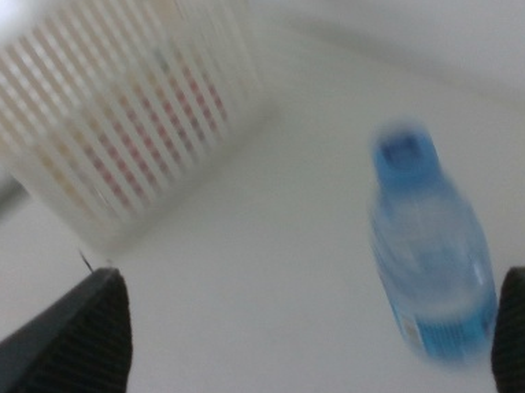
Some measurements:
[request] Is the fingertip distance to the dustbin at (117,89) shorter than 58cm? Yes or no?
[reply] Yes
